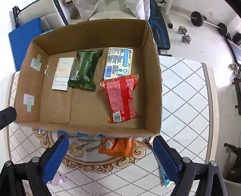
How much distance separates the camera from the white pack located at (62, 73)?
approximately 28.1 cm
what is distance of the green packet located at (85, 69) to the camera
approximately 25.4 cm
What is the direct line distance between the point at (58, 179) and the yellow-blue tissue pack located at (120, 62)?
approximately 39.4 cm
